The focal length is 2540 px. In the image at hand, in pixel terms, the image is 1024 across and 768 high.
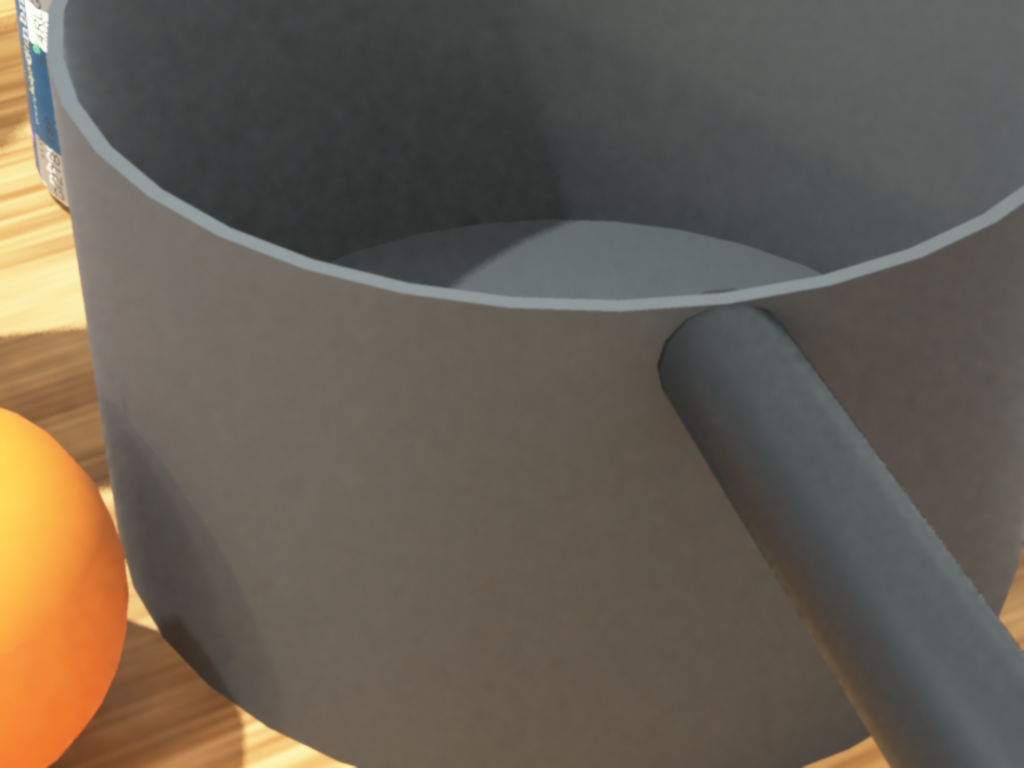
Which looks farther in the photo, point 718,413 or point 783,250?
point 783,250

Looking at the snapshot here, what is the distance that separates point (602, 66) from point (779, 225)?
0.186 ft

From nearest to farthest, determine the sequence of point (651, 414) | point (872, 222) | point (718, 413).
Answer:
1. point (718, 413)
2. point (651, 414)
3. point (872, 222)

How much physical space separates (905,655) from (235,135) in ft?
0.949

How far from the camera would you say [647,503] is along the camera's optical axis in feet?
1.396

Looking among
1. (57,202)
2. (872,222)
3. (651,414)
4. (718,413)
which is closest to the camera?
(718,413)

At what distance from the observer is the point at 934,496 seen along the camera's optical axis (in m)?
0.454

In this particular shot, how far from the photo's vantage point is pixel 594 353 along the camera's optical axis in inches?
15.94

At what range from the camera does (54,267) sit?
2.003 feet

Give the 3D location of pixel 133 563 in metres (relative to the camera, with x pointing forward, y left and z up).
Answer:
(0.512, 0.076, -0.036)

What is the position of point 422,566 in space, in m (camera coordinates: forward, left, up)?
(0.439, 0.015, -0.032)

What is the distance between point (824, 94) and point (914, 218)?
0.035 meters

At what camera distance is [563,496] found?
42.4 centimetres

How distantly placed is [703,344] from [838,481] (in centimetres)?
5.1

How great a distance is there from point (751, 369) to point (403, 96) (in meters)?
0.228

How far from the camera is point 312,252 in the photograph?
601mm

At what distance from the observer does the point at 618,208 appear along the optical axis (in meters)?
0.618

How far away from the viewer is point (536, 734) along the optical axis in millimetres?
460

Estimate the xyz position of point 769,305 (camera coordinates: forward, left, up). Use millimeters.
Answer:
(404, -41, 12)

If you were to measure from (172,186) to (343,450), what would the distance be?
140 mm

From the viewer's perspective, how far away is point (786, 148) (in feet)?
1.940

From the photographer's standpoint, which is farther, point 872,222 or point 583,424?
point 872,222
